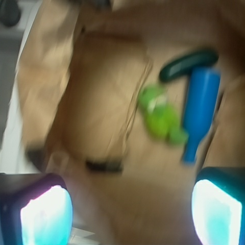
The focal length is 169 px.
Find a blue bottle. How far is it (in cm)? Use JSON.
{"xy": [199, 110], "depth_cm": 18.4}
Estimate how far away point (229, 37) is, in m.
0.188
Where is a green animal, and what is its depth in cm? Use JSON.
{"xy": [161, 115], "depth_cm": 18.1}
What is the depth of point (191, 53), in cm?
19.1
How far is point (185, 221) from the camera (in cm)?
21.6
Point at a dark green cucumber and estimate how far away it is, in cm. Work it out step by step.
Location: (186, 64)
Edges: (158, 76), (215, 53)
Apparent size = sqrt((215 - 158)^2 + (76 - 53)^2) = 61 px
Physical size ≈ 7.0 cm
Distance = focal length * physical size / apparent size = 169 * 7.0 / 61 = 19.4 cm
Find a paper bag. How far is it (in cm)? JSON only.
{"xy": [97, 102], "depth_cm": 21.5}
